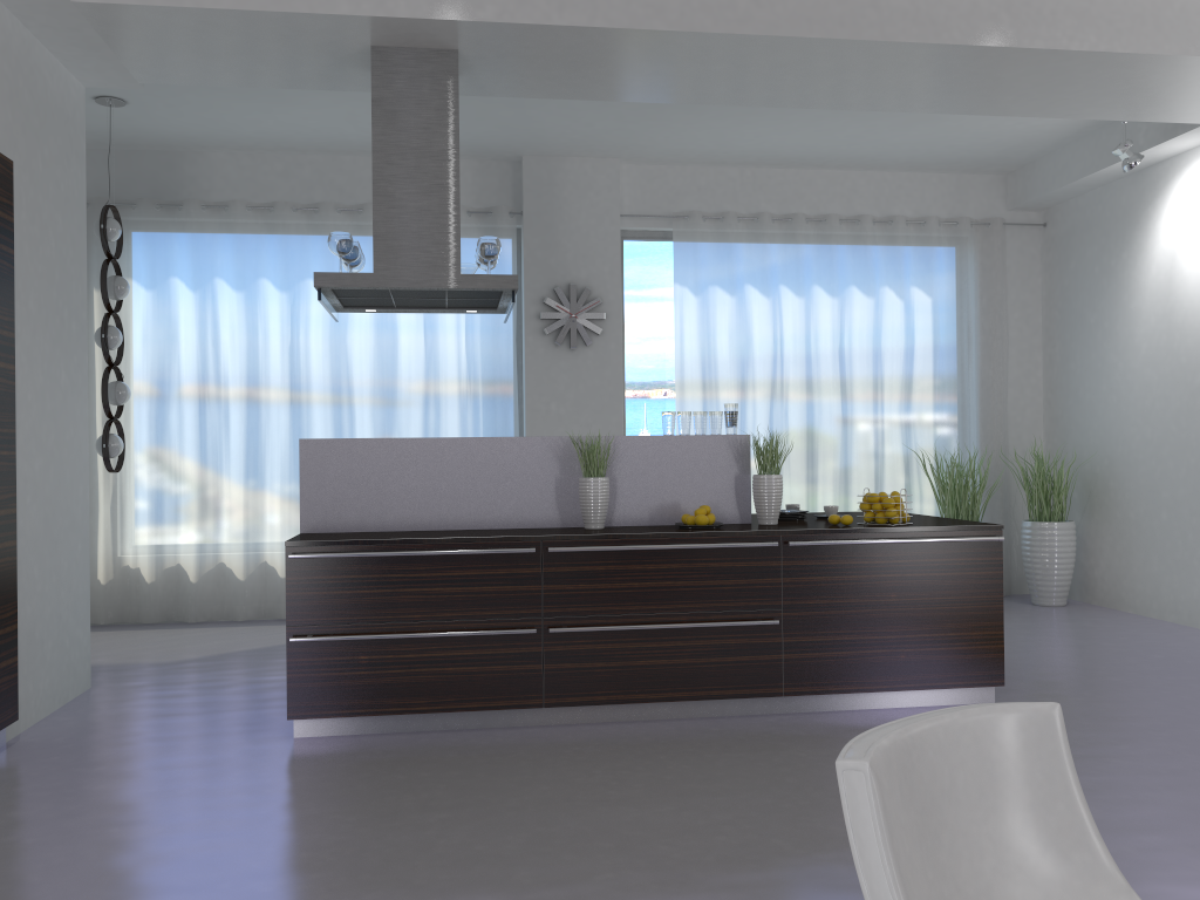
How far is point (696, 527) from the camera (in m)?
4.955
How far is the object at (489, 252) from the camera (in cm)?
530.5
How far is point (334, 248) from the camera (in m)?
5.095
